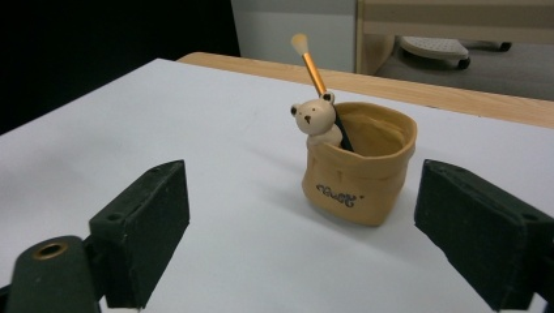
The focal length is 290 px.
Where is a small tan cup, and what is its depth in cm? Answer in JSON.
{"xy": [353, 181], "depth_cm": 20.0}
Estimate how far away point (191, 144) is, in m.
0.356
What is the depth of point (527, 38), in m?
1.077
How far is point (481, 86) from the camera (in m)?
1.444
